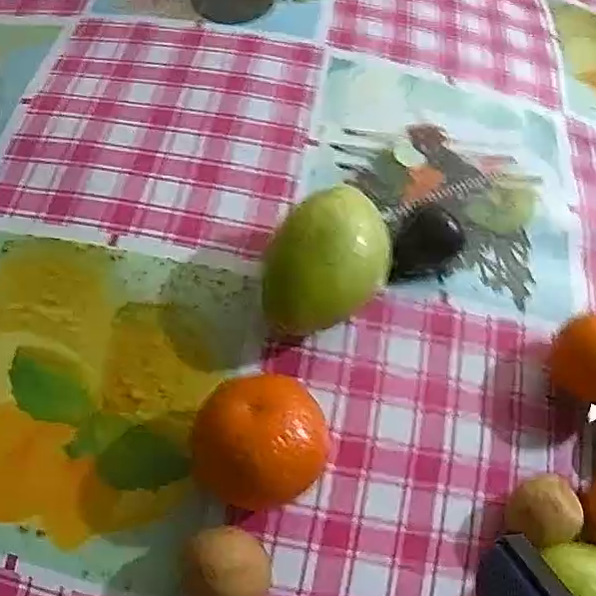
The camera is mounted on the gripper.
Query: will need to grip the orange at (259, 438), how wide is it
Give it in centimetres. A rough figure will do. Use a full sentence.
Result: To fit around the orange at (259, 438), the fingers should spread 4 centimetres.
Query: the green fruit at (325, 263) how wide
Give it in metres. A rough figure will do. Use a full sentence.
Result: The breadth of the green fruit at (325, 263) is about 0.04 metres.
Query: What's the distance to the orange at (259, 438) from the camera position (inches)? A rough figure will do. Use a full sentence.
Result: The orange at (259, 438) is at a depth of 6 inches.
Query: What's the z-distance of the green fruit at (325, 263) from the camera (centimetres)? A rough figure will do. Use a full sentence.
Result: The camera sees the green fruit at (325, 263) at a depth of 18 centimetres.
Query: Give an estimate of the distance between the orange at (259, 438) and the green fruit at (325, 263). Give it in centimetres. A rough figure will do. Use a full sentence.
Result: The orange at (259, 438) and the green fruit at (325, 263) are 6 centimetres apart.
